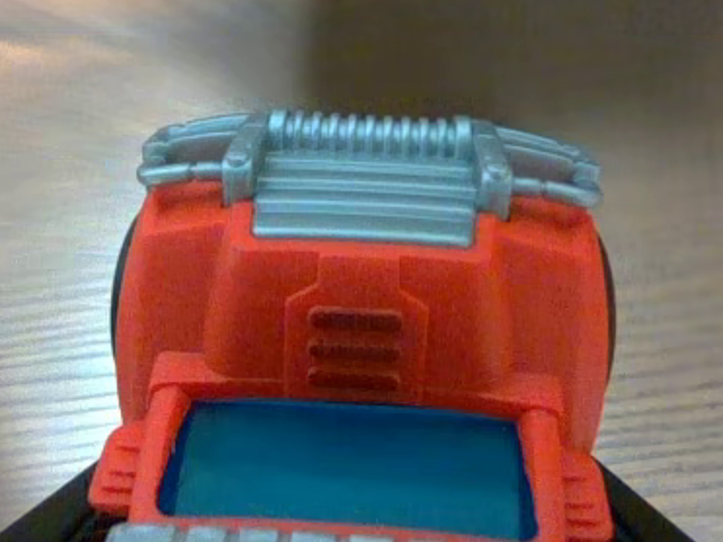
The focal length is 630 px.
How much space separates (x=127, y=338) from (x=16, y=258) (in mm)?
110

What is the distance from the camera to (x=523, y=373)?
7.2cm

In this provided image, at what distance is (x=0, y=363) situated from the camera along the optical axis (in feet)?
0.574

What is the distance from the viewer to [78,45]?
145 millimetres

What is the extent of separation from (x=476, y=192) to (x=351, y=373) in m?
0.025

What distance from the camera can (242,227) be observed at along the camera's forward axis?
0.230 ft

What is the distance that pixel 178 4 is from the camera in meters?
0.141

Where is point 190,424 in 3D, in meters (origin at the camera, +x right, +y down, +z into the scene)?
(-0.019, 0.017, 0.070)

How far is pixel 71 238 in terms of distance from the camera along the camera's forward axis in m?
0.161

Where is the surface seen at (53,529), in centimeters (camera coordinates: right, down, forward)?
(-3.3, 2.8, 6.8)

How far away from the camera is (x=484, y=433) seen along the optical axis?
0.227 feet

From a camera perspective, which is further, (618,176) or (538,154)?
(618,176)

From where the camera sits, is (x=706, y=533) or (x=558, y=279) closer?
(x=558, y=279)

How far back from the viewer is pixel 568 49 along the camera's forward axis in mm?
141

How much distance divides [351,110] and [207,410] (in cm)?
9.5

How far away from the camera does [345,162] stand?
75 mm

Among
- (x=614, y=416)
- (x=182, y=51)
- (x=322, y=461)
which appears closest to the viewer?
(x=322, y=461)

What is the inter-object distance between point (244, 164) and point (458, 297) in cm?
2.8

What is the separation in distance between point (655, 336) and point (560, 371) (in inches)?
4.17

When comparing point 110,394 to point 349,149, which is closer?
point 349,149

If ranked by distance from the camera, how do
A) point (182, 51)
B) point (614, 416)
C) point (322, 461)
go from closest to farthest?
point (322, 461) < point (182, 51) < point (614, 416)

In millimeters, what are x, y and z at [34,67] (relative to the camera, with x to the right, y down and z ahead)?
(-78, -48, 147)
